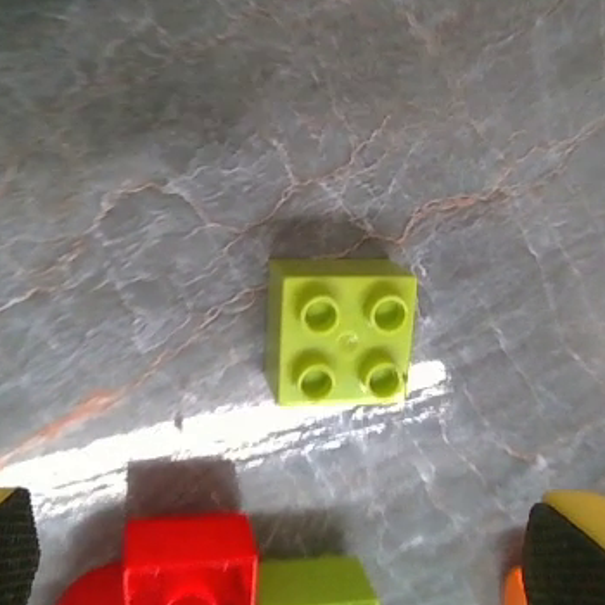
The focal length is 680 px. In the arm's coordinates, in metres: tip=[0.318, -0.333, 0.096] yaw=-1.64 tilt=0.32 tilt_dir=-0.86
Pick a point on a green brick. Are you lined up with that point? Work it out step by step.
Green brick: at (317, 604)
Spot straight below the gripper: (210, 338)
Offset right in the picture ≈ 0.022 m
Offset up in the picture ≈ -0.065 m
Picture right, in the arm's axes = (cos(yaw), sin(yaw)) = (cos(-1.64), sin(-1.64)) = (-0.069, -0.998)
Picture up, in the arm's axes = (-sin(yaw), cos(yaw)) = (0.998, -0.069)
Move = offset right × picture right + offset up × picture up = 0.022 × (-0.069, -0.998) + (-0.065) × (0.998, -0.069) = (-0.066, -0.017) m
Goal = tip + move = (0.318, -0.333) + (-0.066, -0.017) = (0.252, -0.350) m
Distance to move = √((-0.066)² + (-0.017)²) = 0.068 m
Lined up (within 0.02 m)? 0.068 ≥ 0.02, so no
